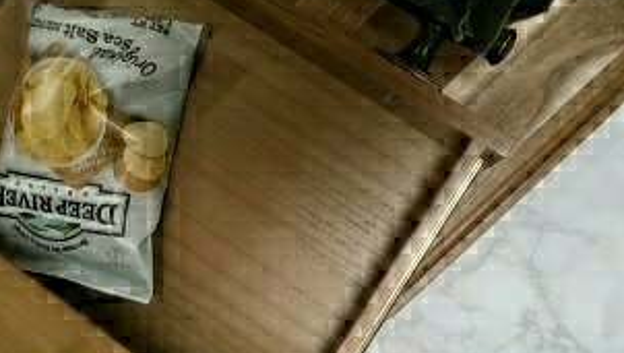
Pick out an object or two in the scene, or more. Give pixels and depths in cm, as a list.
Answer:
- dark tray [612,83]: 42.2 cm
- drawer [292,207]: 43.0 cm
- chip bag [89,141]: 40.7 cm

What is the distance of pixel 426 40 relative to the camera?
0.363 meters

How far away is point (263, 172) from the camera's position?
43.3 centimetres

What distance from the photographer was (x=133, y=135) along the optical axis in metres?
0.410

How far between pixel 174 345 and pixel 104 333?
0.092 m

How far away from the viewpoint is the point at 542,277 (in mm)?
435

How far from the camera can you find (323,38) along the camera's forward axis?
354 millimetres

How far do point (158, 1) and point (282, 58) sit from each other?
0.096 m

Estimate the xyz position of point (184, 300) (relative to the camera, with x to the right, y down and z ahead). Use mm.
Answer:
(-84, 82, 433)

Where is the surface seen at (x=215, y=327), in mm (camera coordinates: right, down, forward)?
(-63, 99, 429)

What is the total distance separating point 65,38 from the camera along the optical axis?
16.16 inches

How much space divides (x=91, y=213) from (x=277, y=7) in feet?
0.566

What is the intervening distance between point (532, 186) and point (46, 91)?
0.319m

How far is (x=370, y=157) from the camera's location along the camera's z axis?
425mm

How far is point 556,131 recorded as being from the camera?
1.395 ft
